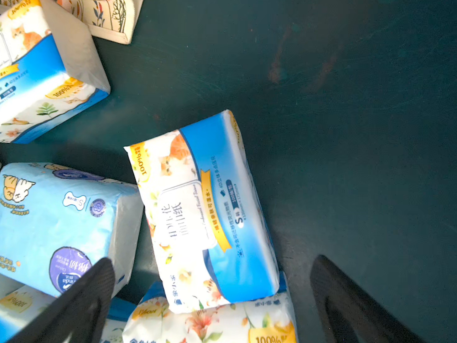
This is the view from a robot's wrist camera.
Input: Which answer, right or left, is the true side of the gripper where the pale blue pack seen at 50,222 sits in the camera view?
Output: left
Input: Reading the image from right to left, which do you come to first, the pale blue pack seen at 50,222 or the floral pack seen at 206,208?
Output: the floral pack
